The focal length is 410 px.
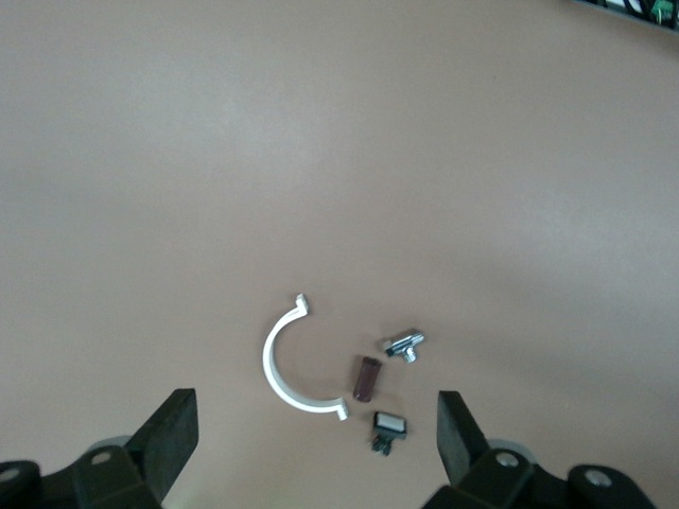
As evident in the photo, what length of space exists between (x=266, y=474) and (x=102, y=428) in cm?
28.4

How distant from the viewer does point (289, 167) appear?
0.587 metres

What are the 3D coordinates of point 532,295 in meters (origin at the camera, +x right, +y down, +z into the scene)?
(0.275, 0.053, 0.594)

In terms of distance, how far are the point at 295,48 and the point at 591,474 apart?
58.8 centimetres

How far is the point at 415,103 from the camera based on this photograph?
1.845 ft

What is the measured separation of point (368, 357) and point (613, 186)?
42.2 centimetres

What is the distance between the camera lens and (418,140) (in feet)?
1.869

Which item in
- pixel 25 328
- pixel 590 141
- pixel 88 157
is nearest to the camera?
pixel 590 141

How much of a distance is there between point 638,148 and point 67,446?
0.991 meters

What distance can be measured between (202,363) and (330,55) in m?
0.495

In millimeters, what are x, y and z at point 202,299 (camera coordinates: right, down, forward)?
(-215, 62, 628)

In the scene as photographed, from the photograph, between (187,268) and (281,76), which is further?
(187,268)

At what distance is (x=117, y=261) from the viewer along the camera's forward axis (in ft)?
2.057

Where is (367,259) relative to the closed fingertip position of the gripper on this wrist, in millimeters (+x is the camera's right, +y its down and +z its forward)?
(46, -62, 437)

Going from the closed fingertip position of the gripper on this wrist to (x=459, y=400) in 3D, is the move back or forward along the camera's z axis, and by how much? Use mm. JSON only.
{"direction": "back", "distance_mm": 19}

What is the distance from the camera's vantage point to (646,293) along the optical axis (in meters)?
0.583

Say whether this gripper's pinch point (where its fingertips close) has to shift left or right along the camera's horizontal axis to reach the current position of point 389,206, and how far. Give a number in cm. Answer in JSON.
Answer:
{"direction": "right", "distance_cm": 7.7}

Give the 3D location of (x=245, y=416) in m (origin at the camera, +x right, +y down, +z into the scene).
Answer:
(-0.156, 0.251, 0.655)

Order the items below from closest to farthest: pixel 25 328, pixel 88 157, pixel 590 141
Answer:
pixel 590 141
pixel 88 157
pixel 25 328

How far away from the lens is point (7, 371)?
2.199ft

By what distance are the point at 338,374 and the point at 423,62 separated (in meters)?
0.467

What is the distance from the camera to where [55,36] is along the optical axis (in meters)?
0.578

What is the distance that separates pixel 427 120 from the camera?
56.5cm

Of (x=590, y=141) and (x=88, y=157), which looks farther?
(x=88, y=157)

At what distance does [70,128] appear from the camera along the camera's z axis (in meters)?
0.598

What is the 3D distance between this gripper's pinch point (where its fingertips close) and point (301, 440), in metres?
0.545

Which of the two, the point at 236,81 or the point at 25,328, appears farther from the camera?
the point at 25,328
